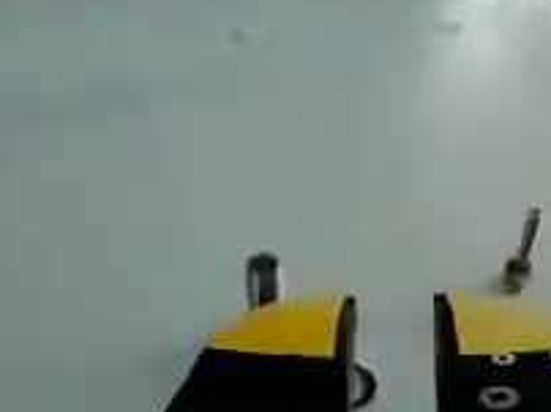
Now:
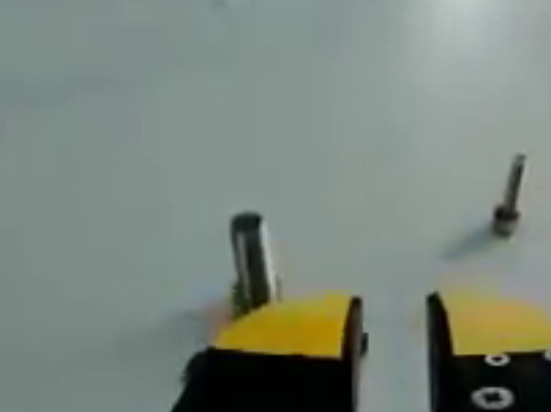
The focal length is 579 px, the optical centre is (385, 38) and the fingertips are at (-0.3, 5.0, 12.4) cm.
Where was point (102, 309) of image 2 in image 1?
[111, 332]
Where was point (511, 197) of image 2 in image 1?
[524, 250]
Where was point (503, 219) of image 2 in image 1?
[514, 272]
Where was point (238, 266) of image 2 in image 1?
[251, 301]
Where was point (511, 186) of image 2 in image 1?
[525, 240]
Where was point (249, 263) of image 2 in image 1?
[262, 300]
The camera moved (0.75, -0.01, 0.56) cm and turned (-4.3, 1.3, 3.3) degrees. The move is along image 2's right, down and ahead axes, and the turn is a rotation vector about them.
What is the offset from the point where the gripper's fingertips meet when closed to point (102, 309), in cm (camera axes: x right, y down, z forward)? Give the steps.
Same point in image 1: (111, 332)
Lens distortion: too large to triangulate
Depth by eye: about 28.1 cm
Right of the camera: about -16.5 cm
Down from the camera: about 15.8 cm
Offset = (right, down, depth) - fingertips = (-16.5, 15.8, 28.1) - (-0.3, 5.0, 12.4) = (-16.2, 10.8, 15.7) cm
Between the fingers? no
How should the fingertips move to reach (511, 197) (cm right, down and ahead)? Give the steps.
Same point in image 1: (524, 250)
Lens distortion: too large to triangulate
Depth by eye: about 35.3 cm
Right of the camera: about 8.0 cm
Down from the camera: about 10.1 cm
Offset = (right, down, depth) - fingertips = (8.0, 10.1, 35.3) - (-0.3, 5.0, 12.4) = (8.3, 5.1, 22.9) cm
Between the fingers? no
